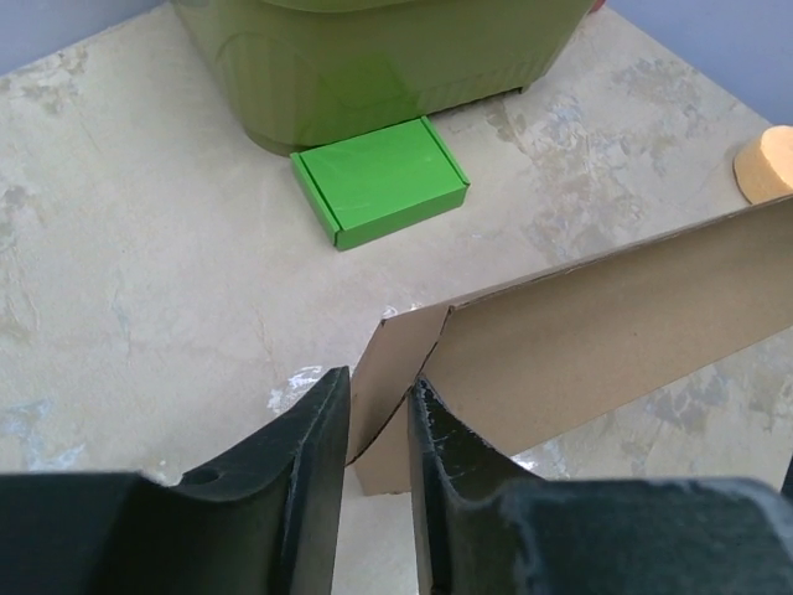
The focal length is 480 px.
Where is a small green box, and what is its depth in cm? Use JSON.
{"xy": [384, 180], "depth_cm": 39.7}
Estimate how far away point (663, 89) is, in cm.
57.4
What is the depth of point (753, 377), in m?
0.429
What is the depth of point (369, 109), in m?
0.385
